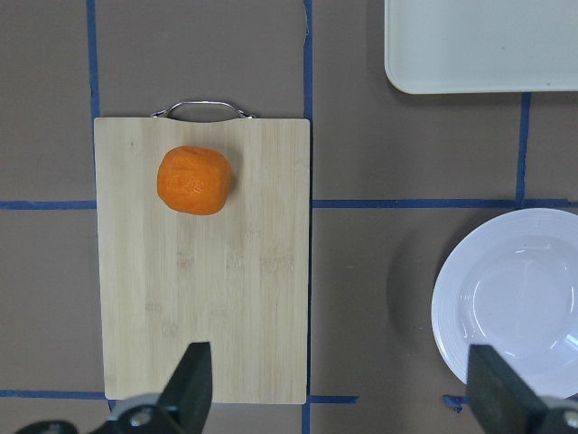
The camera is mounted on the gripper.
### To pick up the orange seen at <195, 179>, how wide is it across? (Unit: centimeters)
7.6

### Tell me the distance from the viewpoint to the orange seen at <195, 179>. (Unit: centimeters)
41.2

